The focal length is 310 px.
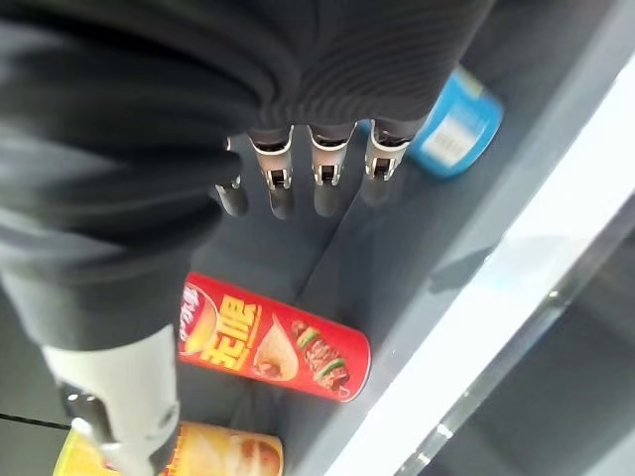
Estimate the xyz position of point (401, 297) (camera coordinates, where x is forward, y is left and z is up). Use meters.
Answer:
(0.267, -0.086, -0.037)

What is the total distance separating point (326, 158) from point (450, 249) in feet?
0.50

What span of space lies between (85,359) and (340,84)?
0.263ft

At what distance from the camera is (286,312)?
0.790 feet

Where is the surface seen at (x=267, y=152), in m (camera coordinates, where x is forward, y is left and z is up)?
(0.132, 0.015, 0.043)

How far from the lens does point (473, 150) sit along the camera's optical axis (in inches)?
9.41

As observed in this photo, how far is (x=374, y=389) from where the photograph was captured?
24.8cm

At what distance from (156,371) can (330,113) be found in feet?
0.26

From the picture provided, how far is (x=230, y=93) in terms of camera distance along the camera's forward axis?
56 mm

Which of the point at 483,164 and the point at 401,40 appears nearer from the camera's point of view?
the point at 401,40

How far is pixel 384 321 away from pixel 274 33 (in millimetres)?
254

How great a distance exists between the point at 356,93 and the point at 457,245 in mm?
190

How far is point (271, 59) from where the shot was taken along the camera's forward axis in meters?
0.06

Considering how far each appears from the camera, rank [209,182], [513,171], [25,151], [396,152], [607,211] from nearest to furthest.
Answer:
[25,151]
[209,182]
[396,152]
[607,211]
[513,171]

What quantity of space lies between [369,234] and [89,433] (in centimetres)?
32.1

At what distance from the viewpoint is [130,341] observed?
0.202 feet

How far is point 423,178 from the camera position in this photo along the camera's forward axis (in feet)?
1.02

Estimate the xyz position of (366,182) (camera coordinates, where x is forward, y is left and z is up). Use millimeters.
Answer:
(156, -33, 36)

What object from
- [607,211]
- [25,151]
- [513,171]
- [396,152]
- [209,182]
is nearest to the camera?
[25,151]

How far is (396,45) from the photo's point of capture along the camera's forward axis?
6.3cm

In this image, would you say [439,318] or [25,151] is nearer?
[25,151]

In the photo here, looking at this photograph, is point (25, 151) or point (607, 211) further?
point (607, 211)

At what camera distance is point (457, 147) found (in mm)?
239
